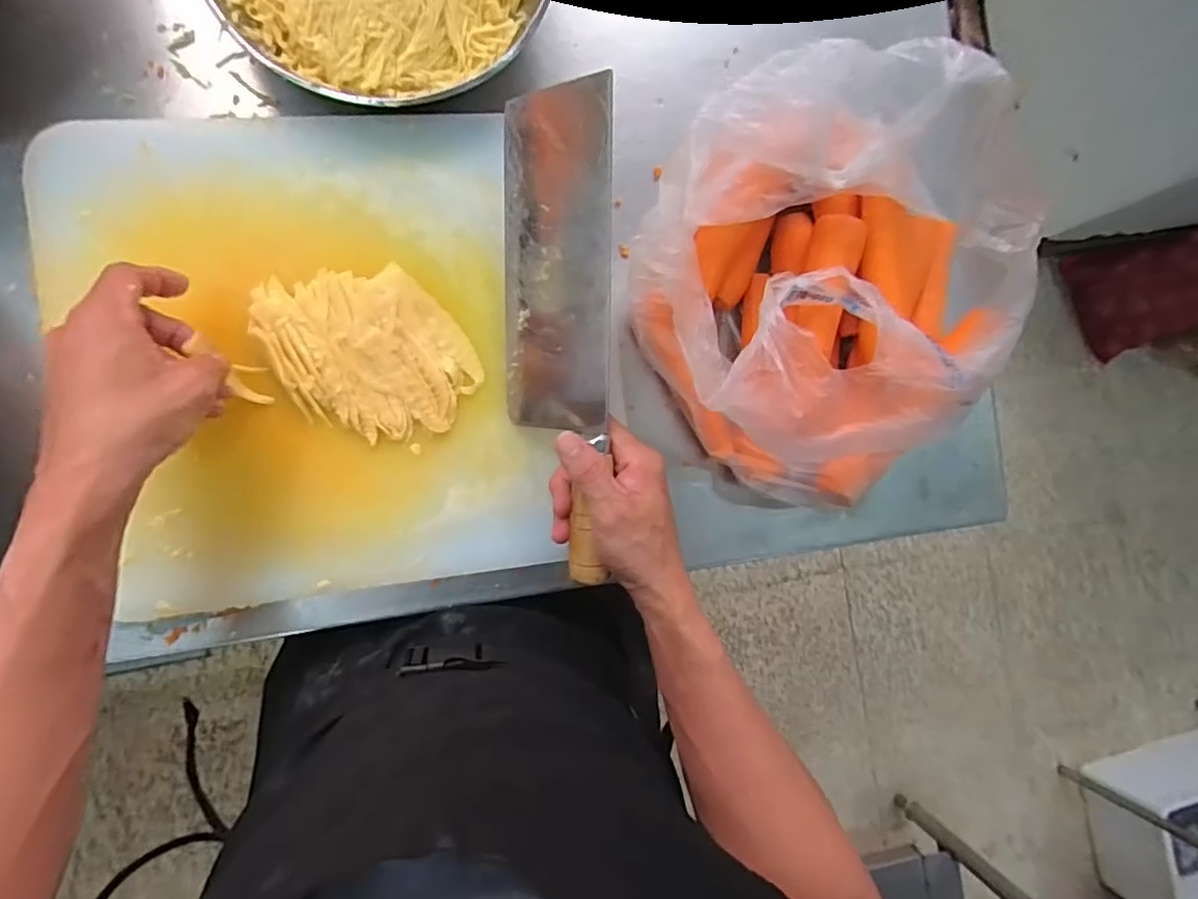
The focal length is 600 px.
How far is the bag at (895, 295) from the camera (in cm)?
44.2
